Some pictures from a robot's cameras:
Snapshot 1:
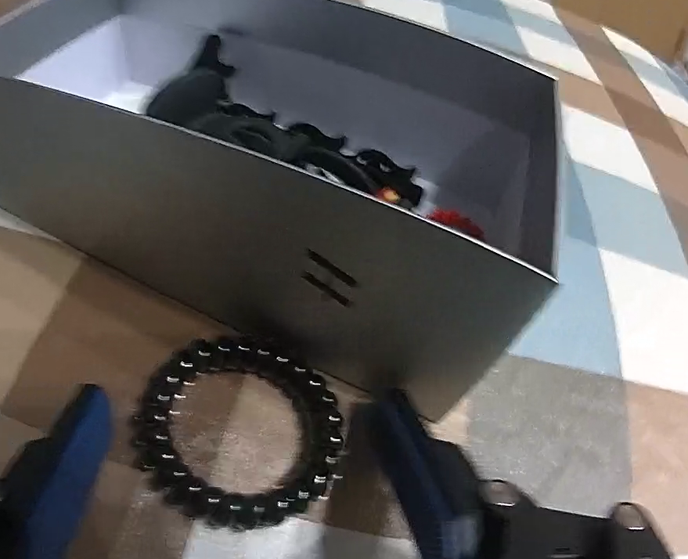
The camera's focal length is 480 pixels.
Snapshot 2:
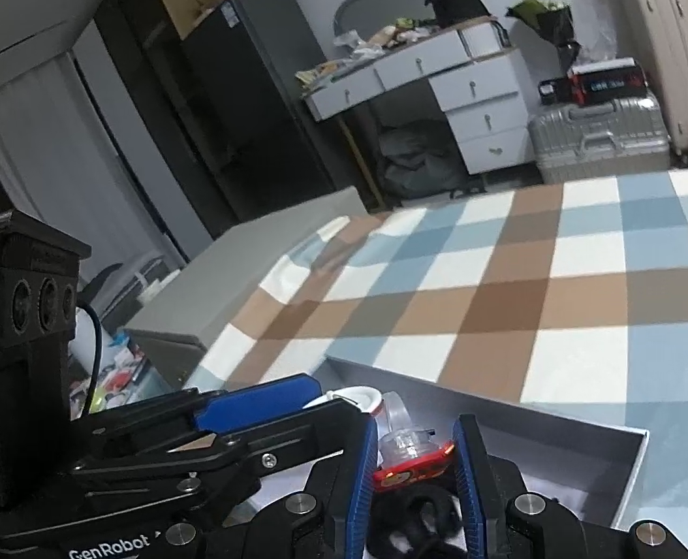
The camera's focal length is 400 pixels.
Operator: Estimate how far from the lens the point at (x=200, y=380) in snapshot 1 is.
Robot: 12.5 cm
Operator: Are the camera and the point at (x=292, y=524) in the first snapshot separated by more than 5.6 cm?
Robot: yes
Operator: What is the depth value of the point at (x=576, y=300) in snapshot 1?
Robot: 16.9 cm
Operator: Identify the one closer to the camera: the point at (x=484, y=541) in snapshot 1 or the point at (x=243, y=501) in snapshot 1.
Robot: the point at (x=484, y=541) in snapshot 1
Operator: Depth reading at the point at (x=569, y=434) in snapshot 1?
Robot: 13.5 cm
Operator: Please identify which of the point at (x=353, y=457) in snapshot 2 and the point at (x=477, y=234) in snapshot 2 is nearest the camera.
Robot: the point at (x=353, y=457) in snapshot 2
